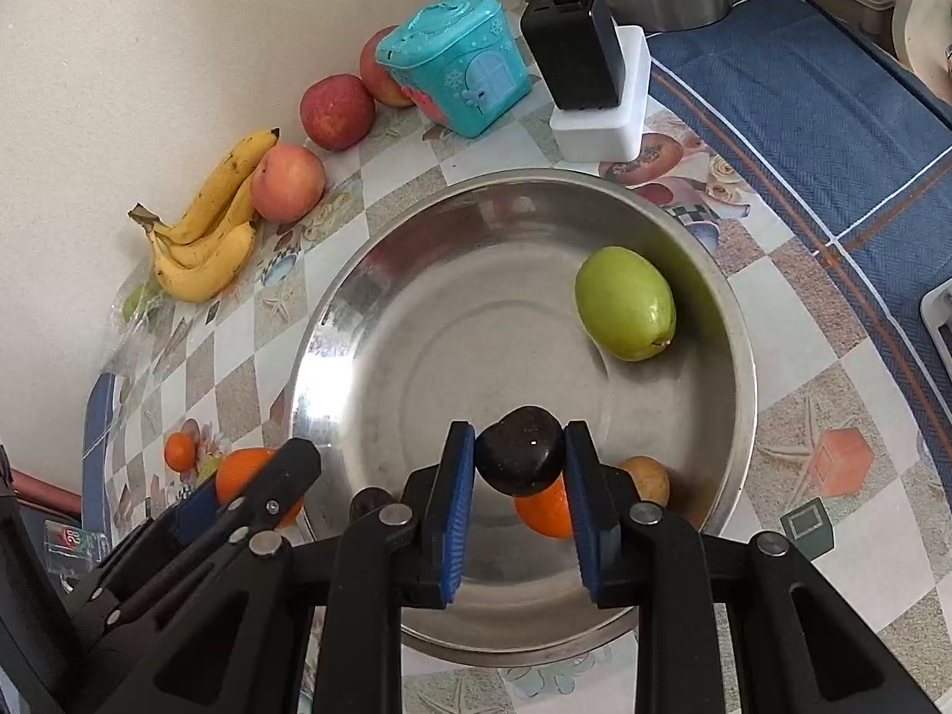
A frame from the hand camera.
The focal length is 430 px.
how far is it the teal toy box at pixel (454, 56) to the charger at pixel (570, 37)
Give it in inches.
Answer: Best guess: 4 inches.
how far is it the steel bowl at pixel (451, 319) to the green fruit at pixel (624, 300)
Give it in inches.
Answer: Best guess: 4 inches.
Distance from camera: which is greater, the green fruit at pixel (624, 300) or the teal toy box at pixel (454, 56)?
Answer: The teal toy box is further.
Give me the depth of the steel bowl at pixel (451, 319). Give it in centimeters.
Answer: Around 24 centimeters.
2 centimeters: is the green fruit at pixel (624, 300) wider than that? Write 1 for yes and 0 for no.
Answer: 1
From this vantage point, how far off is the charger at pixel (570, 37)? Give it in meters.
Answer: Approximately 0.17 meters.
